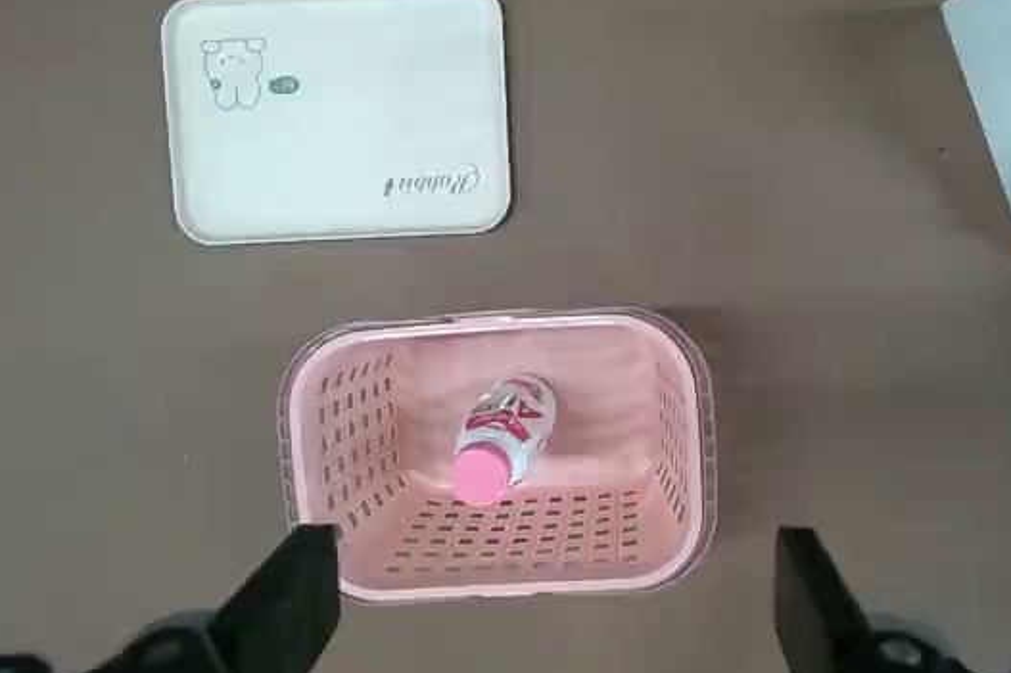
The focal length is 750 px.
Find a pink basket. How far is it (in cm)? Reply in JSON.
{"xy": [612, 510], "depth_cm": 62.8}
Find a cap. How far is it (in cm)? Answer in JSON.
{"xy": [480, 466], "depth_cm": 47.7}
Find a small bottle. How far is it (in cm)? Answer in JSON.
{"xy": [511, 420], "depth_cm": 53.0}
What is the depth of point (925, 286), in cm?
66.3
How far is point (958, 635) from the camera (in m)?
0.681
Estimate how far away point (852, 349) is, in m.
0.669
